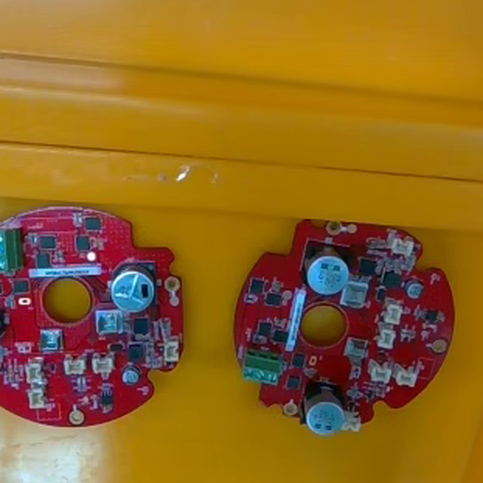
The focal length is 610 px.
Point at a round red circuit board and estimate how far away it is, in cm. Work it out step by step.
Position in the image: (396, 326)
Opposite edges: (234, 323), (450, 334)
Apparent span = sqrt((450 - 234)^2 + (334 - 323)^2) = 216 px
Physical span ≈ 9.0 cm
Distance = focal length * physical span / apparent span = 610 * 9.0 / 216 = 25.4 cm
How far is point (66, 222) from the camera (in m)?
0.24
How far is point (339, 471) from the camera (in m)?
0.30
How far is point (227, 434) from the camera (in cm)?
28.3
